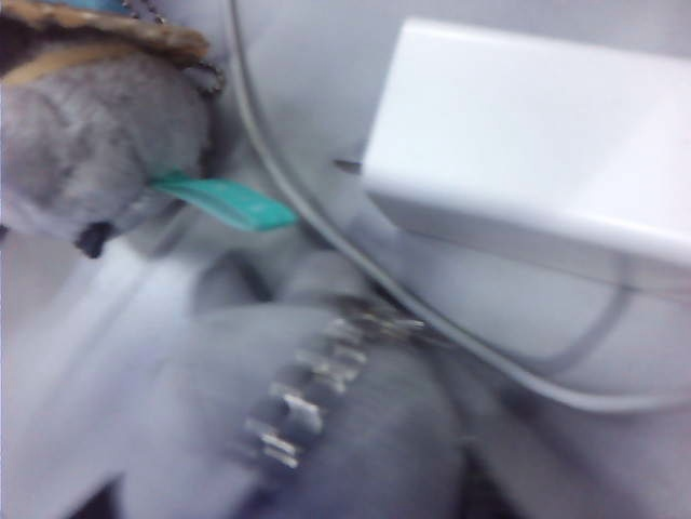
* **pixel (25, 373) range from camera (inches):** 5.7
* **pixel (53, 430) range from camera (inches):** 5.5
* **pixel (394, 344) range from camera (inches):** 3.4
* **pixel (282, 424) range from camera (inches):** 2.9
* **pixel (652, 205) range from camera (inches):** 2.8
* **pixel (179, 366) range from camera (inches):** 3.3
